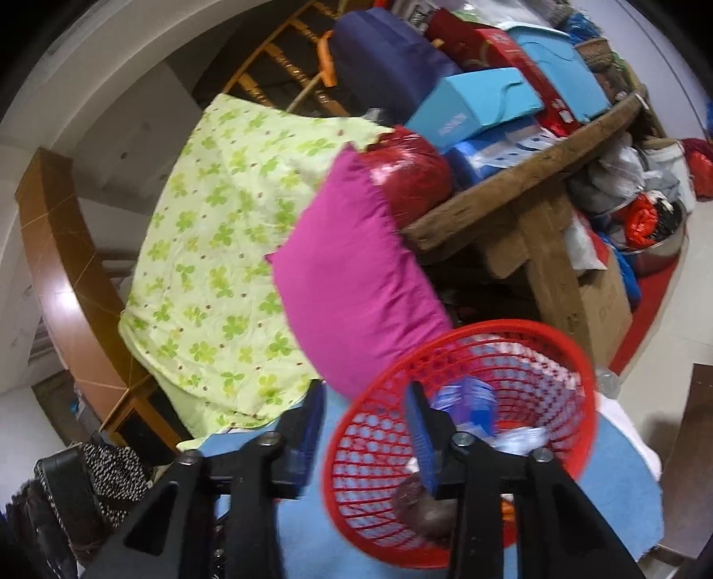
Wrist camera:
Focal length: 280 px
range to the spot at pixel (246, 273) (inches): 42
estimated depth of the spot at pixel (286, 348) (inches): 40
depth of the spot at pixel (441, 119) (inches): 16
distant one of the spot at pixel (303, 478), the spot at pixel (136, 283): spot at pixel (136, 283)
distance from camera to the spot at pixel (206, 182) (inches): 40
